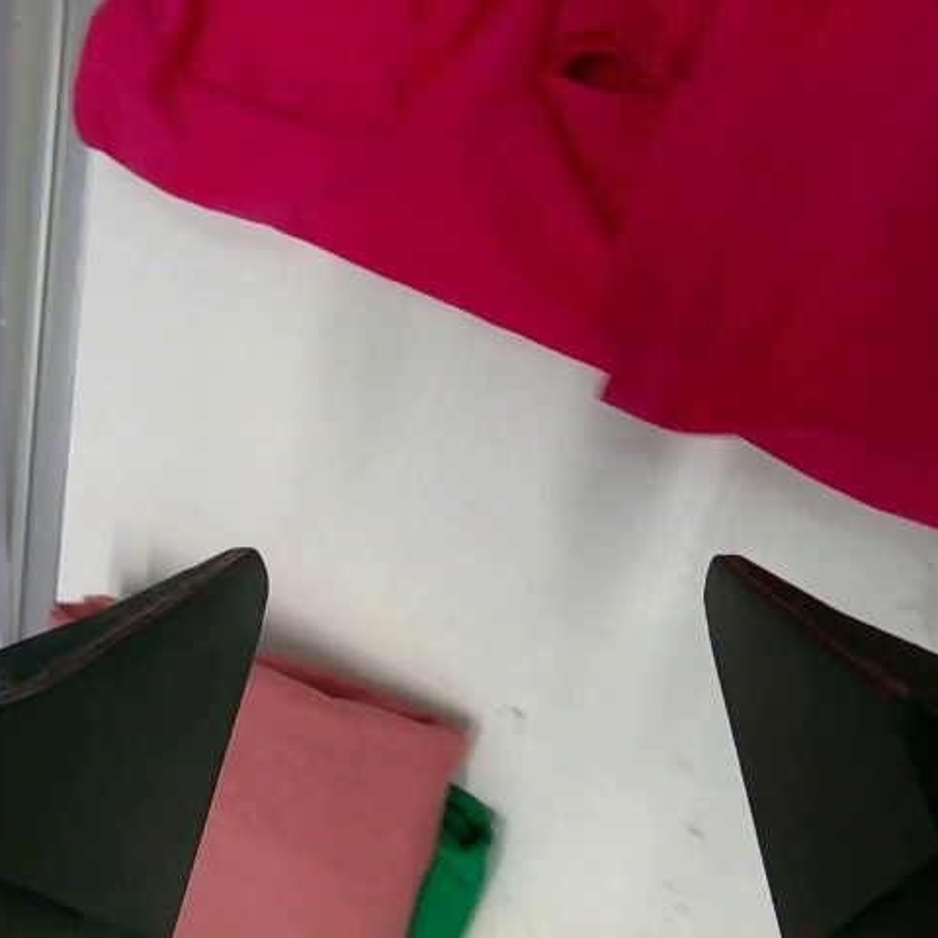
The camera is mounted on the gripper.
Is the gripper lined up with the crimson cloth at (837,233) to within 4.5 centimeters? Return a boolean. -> False
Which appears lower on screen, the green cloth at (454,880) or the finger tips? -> The green cloth at (454,880).
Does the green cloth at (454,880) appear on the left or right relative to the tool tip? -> Left.
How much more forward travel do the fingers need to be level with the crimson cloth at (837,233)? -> ~10.9 centimeters.
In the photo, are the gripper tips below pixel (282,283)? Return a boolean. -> True.
